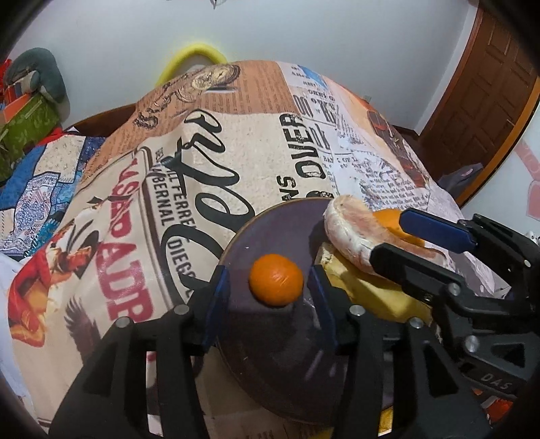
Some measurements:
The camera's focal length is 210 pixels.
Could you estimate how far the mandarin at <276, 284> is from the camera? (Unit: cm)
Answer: 11.3
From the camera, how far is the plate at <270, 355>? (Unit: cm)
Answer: 11.5
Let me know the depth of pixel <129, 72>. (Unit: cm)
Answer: 73.3
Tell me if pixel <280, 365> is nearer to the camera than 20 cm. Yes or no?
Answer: Yes.
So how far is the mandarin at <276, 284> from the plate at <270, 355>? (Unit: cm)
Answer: 5.2
